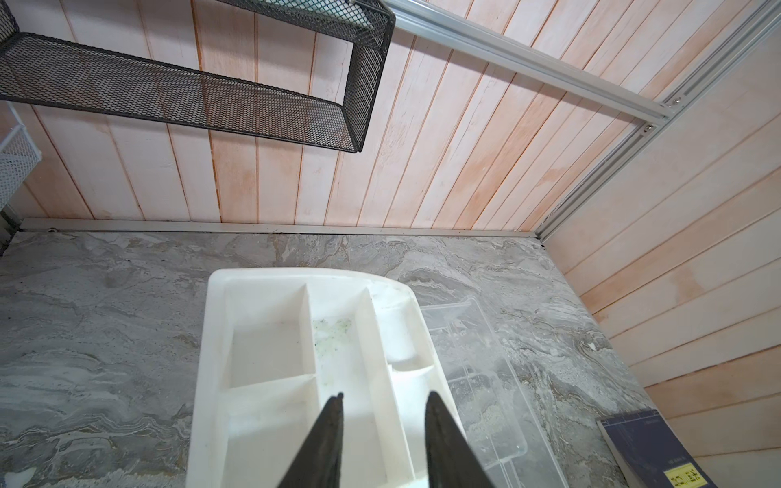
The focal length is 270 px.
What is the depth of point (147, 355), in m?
0.357
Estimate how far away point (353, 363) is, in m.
0.226
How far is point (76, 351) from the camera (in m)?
0.336
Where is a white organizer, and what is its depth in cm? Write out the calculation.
Pixel: (310, 332)
Endpoints: (197, 377), (444, 377)
Size in the image = 444 - 197 = 247 px
Actual size ≈ 17.5 cm
Depth = focal length * actual size / size in the image = 270 * 17.5 / 247 = 19.1 cm
